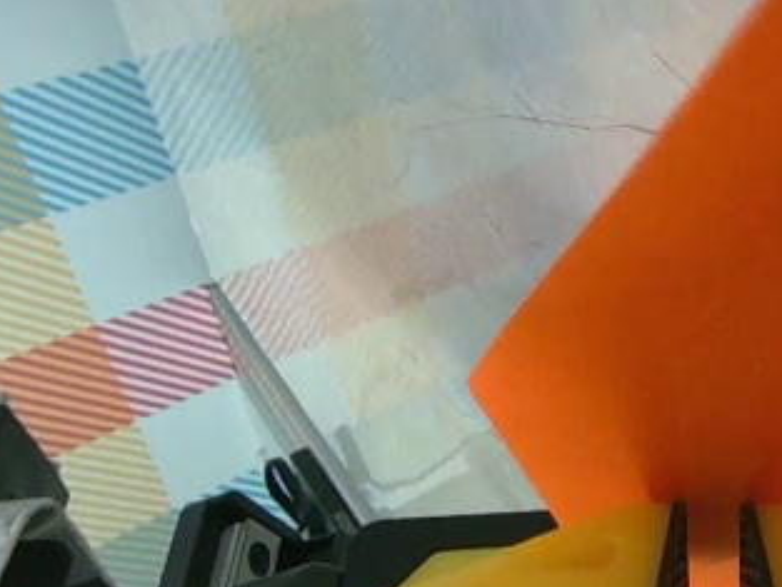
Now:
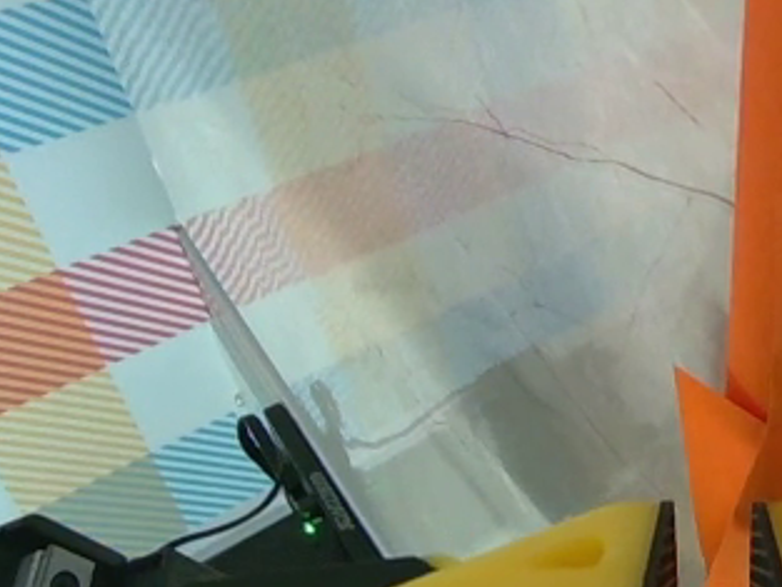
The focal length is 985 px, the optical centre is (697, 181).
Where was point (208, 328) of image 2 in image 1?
[235, 385]
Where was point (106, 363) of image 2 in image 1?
[135, 418]
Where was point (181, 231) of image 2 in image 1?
[213, 288]
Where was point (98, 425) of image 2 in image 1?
[126, 479]
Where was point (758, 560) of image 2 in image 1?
on the gripper
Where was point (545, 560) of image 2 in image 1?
on the gripper
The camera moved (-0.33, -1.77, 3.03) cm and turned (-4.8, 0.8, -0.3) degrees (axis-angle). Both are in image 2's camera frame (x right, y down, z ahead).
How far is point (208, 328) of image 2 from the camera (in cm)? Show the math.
Match in image 1: (235, 385)
Lens distortion: small
Corrected for the turn = (235, 385) rotated by (4.8, -0.8, 0.3) degrees = (224, 299)
Shift in y = 299 - 328 = -29 px
Pixels from centre = 299 - 181 = 118 px
Depth = (focal length * move down - pixels from centre * move ahead) / shift = (985 * (-1.77) - 118 * 3.03) / (-29) = (-1743.45 - 357.54) / (-29) = -2100.99 / (-29) = 72.4 cm
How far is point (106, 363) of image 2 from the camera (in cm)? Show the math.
Match in image 1: (135, 418)
Lens distortion: small
Corrected for the turn = (135, 418) rotated by (4.8, -0.8, 0.3) degrees = (125, 331)
Shift in y = 331 - 363 = -32 px
Pixels from centre = 331 - 181 = 150 px
Depth = (focal length * move down - pixels from centre * move ahead) / shift = (985 * (-1.77) - 150 * 3.03) / (-32) = (-1743.45 - 454.5) / (-32) = -2197.95 / (-32) = 68.7 cm
